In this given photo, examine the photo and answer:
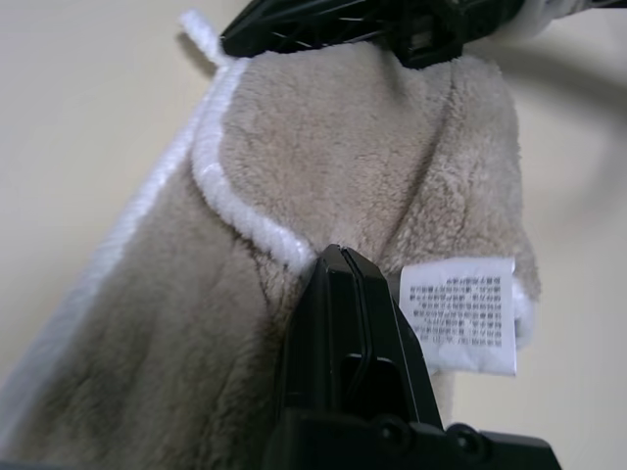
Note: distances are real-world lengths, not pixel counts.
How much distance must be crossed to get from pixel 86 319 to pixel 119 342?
18 mm

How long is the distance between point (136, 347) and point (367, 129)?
0.16 m

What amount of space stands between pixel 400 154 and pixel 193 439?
16.7cm

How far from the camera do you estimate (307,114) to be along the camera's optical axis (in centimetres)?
21.4

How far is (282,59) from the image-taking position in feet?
0.69

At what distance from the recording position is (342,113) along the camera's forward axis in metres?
0.22

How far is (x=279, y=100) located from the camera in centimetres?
21.2

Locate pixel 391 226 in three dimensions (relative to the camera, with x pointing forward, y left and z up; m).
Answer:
(0.191, -0.038, 0.005)

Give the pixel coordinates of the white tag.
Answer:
(458, 305)

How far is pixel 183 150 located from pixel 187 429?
0.423 feet

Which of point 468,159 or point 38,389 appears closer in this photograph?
point 38,389

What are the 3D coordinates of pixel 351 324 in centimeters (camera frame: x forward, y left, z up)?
(11.4, -1.1, -2.6)

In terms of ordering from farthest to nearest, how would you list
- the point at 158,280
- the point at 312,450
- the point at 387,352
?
the point at 158,280, the point at 387,352, the point at 312,450

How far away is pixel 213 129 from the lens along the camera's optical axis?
0.20m

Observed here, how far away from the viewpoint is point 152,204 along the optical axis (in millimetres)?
180

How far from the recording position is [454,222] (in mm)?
175

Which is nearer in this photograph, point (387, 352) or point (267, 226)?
point (387, 352)

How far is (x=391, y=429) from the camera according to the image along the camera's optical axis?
0.08 meters
